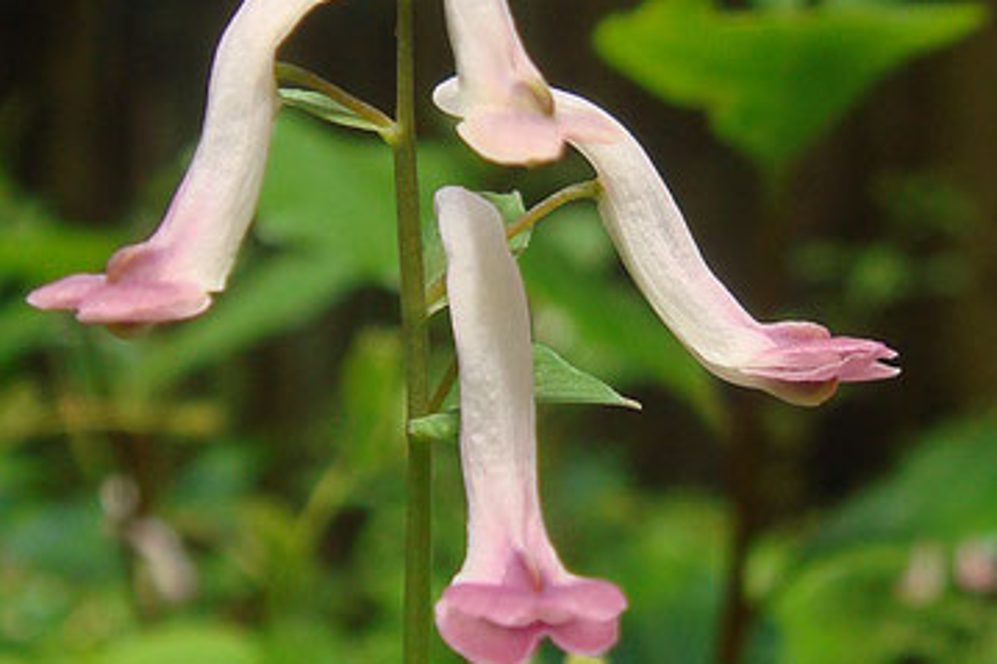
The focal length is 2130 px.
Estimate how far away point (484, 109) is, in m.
0.094
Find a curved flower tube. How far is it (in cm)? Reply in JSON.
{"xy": [504, 468], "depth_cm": 9.6}
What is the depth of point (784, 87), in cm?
17.1
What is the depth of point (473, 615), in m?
0.092
